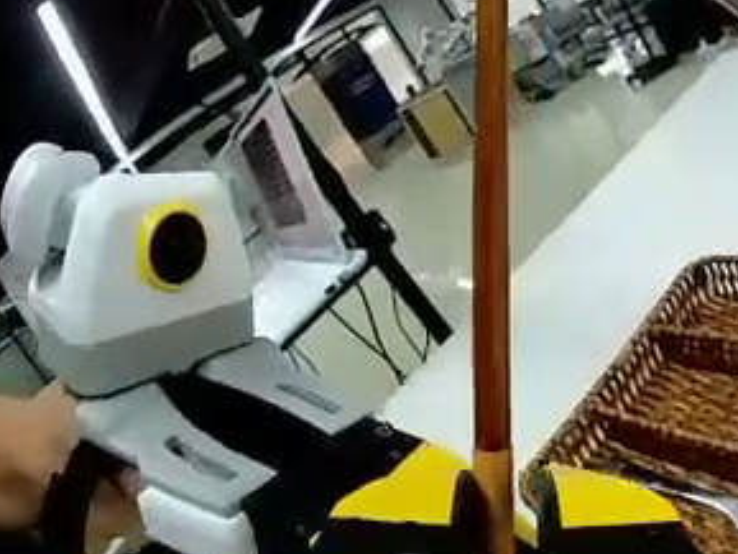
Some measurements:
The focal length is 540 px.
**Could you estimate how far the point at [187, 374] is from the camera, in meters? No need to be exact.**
0.18 m

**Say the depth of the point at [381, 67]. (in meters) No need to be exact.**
6.32 m

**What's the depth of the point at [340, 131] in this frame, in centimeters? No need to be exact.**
629 cm

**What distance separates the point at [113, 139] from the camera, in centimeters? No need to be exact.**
584 cm

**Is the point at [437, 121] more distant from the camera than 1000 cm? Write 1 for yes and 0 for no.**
0

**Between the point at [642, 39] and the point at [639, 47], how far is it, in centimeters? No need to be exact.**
13 cm

